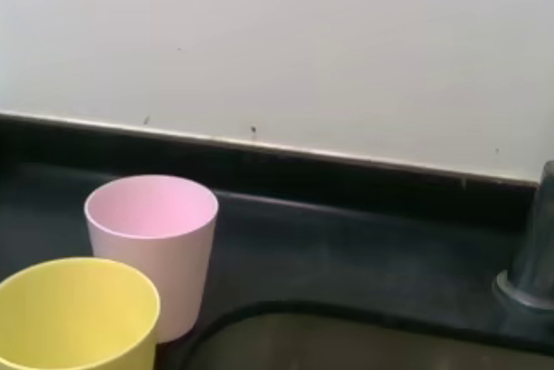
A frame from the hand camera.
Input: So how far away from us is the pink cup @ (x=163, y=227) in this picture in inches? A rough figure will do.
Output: 14 inches.
